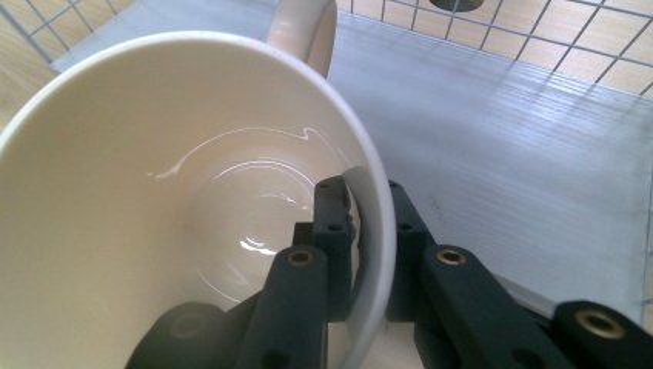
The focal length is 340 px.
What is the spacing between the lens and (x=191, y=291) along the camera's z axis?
146 mm

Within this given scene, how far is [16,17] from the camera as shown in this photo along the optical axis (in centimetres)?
31.3

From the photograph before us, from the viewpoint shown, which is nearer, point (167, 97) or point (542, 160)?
point (167, 97)

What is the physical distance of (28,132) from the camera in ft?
0.279

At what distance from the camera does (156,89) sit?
0.100 meters

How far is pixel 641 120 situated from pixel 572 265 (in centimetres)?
11.5

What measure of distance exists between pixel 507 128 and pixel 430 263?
6.60 inches

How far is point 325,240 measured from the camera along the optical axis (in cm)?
7.6

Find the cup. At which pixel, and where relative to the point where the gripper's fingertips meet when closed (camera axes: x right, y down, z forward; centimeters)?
(176, 191), offset (-7.8, -0.3, 4.2)

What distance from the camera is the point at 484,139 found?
0.649 ft

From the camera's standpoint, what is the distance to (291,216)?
0.157 metres

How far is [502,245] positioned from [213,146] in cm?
14.5

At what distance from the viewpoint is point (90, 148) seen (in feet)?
0.330

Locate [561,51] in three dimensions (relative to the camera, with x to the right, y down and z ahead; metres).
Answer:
(0.177, -0.100, 0.249)

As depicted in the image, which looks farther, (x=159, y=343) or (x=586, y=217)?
(x=586, y=217)

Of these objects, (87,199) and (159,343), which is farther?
(87,199)

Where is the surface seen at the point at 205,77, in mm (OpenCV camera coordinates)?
(-36, -32, 100)

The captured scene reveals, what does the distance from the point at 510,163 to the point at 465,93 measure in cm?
5.8
